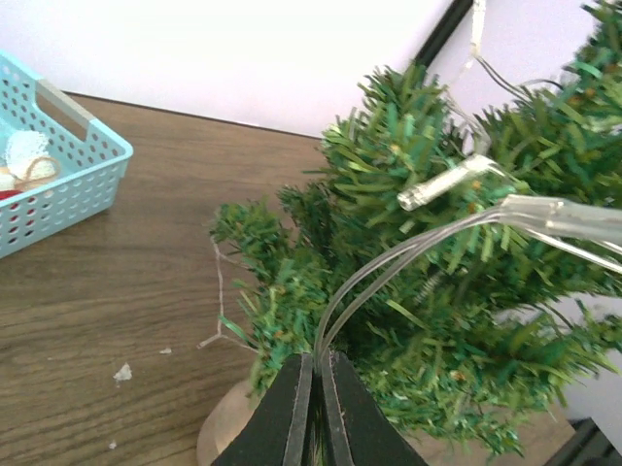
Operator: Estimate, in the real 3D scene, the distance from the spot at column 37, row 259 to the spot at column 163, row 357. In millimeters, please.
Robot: approximately 158 mm
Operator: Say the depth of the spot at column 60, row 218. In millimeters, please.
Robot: approximately 381 mm
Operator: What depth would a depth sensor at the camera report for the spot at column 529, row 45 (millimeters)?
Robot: approximately 699 mm
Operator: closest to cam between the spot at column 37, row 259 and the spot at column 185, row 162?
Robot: the spot at column 37, row 259
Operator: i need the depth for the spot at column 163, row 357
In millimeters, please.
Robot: approximately 364 mm
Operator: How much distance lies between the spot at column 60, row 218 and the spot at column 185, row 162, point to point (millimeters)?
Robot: approximately 229 mm
